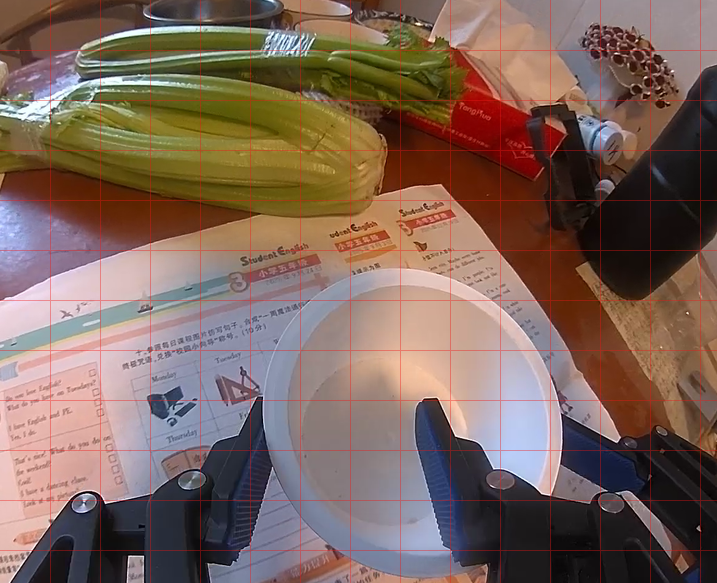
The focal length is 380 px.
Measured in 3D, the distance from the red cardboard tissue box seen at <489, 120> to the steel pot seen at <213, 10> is 13.8 inches.
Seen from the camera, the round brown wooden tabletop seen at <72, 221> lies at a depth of 7.7 inches.
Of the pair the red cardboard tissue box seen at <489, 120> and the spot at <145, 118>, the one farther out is the red cardboard tissue box seen at <489, 120>.
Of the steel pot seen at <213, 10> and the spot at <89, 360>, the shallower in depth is the spot at <89, 360>.
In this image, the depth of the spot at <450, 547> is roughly 2.8 inches.
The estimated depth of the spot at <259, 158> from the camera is 8.1 inches.
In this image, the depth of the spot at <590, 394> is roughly 8.9 inches.
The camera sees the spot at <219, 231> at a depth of 8.7 inches.
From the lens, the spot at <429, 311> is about 6.0 inches away.
